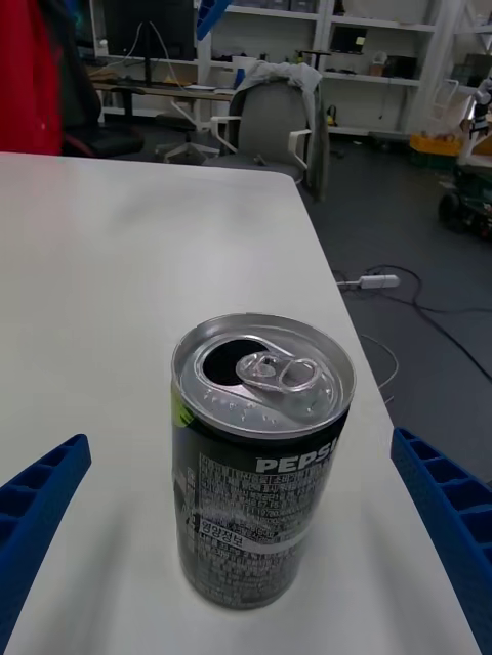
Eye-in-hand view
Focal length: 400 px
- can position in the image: x=262, y=461
